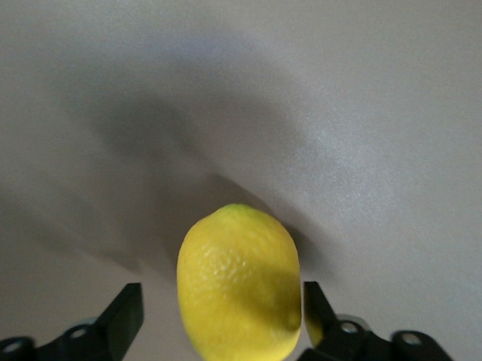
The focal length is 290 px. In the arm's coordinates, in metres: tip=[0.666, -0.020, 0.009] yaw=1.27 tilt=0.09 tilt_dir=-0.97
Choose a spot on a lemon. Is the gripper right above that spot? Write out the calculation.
Lemon: at (238, 284)
Spot straight below the gripper: (223, 287)
Offset right in the picture ≈ 0.011 m
Offset up in the picture ≈ 0.024 m
Picture right, in the arm's axes = (cos(yaw), sin(yaw)) = (cos(1.27), sin(1.27)) = (0.296, 0.955)
Picture up, in the arm's axes = (-sin(yaw), cos(yaw)) = (-0.955, 0.296)
Move = offset right * picture right + offset up * picture up = 0.011 * (0.296, 0.955) + 0.024 * (-0.955, 0.296) = (-0.020, 0.018) m
New position = tip + move = (0.666, -0.020) + (-0.020, 0.018) = (0.646, -0.002) m
Distance to move = sqrt((-0.020)^2 + 0.018^2) = 0.027 m
Lined up (within 0.02 m)? 0.027 >= 0.02, so no
